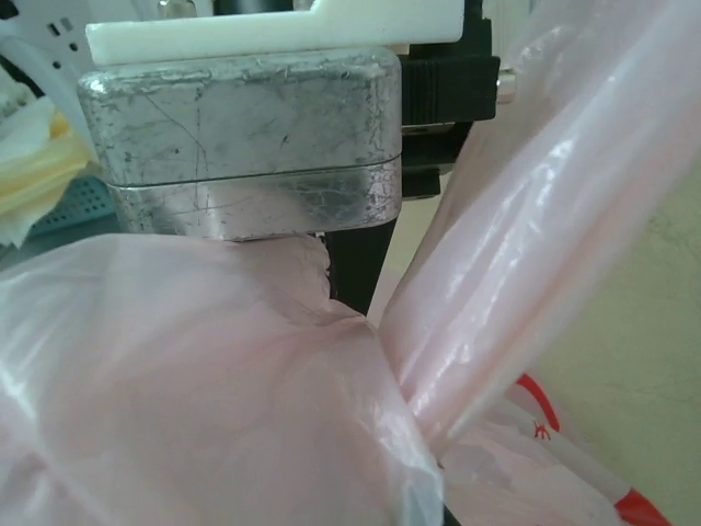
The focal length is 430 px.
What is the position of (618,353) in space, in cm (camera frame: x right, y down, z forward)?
(23.3, 8.0, 36.8)

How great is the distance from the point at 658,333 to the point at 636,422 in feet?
0.299

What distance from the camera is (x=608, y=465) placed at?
30.8 cm

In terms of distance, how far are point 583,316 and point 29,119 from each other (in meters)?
0.912

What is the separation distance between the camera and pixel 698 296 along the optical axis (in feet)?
1.276

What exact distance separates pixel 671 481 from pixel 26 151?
85.4 centimetres

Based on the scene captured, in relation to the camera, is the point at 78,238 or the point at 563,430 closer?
the point at 563,430

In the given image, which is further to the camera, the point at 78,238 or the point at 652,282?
the point at 78,238

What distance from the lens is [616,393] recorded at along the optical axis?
344 millimetres

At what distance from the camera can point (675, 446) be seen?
1.010ft

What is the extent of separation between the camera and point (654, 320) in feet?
1.253

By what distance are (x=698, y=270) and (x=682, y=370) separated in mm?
121

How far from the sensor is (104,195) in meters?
0.747

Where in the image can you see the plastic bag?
(208, 395)

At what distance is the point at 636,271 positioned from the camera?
0.424 metres

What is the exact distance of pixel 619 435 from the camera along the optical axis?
321 mm

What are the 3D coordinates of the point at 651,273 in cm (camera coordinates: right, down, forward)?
(29.7, 1.3, 41.8)
